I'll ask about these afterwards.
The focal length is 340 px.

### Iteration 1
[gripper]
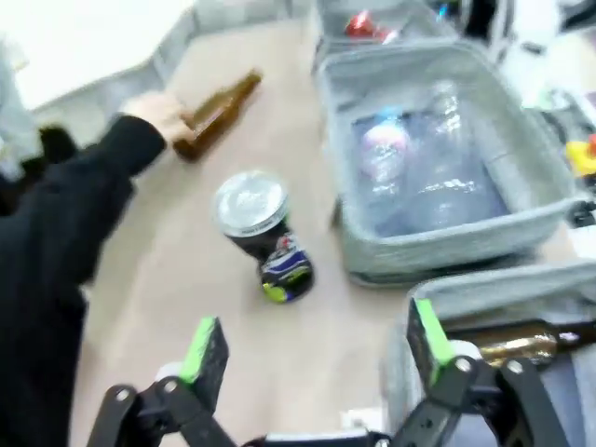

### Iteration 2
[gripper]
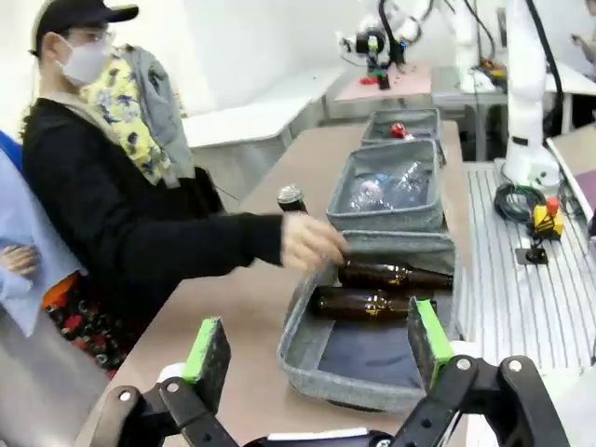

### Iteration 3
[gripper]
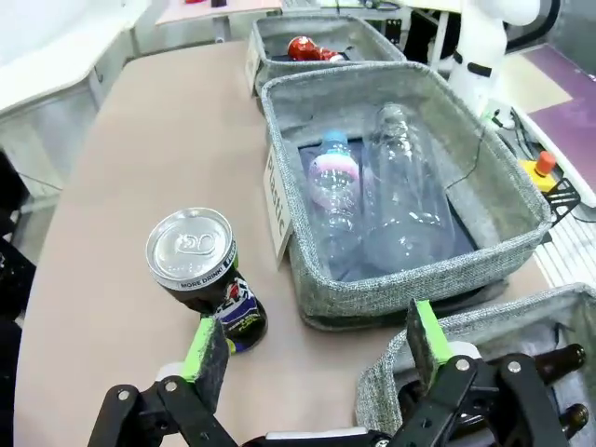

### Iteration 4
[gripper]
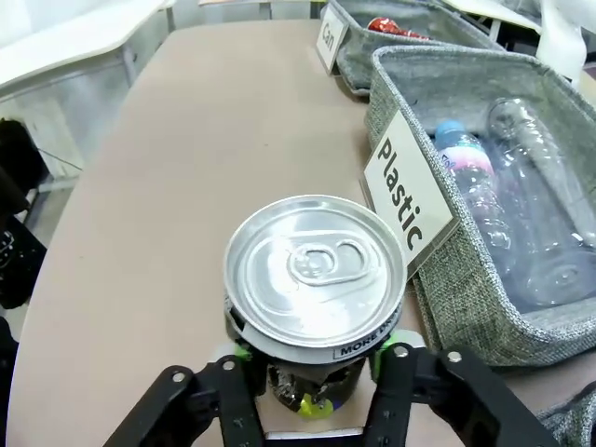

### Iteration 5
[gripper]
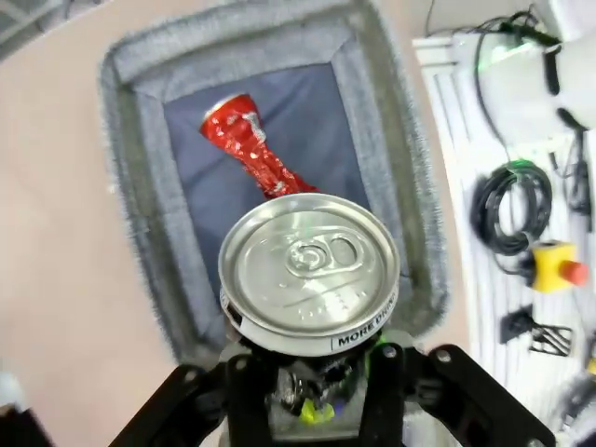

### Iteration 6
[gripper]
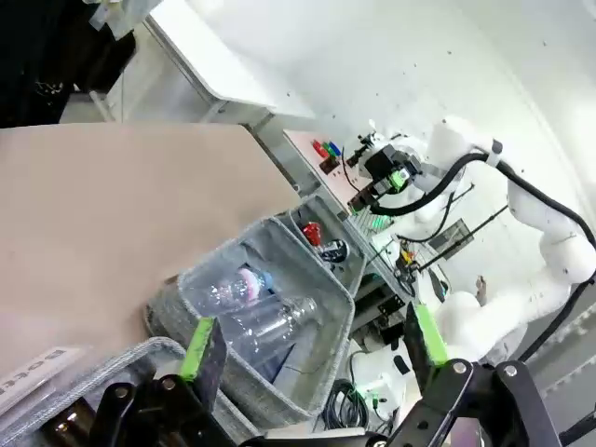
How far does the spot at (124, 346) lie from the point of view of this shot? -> 32.5 centimetres
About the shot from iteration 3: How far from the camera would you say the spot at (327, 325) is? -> 28.5 centimetres
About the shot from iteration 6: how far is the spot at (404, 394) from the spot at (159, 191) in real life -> 88.9 centimetres
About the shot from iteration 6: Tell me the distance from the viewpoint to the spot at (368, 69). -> 311.3 centimetres
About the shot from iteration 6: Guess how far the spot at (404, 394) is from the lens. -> 91.9 centimetres
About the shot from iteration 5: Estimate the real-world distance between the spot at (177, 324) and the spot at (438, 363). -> 21.3 centimetres
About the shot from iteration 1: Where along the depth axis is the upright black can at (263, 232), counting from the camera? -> 23.1 centimetres
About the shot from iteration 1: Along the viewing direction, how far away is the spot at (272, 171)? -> 43.6 centimetres
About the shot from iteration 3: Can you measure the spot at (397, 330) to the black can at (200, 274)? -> 19.2 centimetres
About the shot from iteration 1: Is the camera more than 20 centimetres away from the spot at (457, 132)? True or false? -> true
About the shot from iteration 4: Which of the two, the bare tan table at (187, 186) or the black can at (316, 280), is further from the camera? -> the bare tan table
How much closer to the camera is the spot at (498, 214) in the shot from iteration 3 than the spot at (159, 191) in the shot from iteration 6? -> 21.4 centimetres
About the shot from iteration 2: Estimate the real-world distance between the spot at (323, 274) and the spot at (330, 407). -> 21.5 centimetres
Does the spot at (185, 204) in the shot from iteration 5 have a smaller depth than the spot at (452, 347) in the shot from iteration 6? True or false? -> true
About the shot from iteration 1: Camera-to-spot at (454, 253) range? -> 25.7 centimetres
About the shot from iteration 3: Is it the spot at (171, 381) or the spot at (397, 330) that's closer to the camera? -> the spot at (171, 381)
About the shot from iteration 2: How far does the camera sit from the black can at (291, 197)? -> 65.3 centimetres
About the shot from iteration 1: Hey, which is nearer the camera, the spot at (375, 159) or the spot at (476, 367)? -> the spot at (476, 367)
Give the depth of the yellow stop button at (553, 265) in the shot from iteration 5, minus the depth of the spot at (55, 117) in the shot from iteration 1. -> -95.9 centimetres
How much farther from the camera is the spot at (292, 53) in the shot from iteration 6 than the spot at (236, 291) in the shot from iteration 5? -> 265.5 centimetres
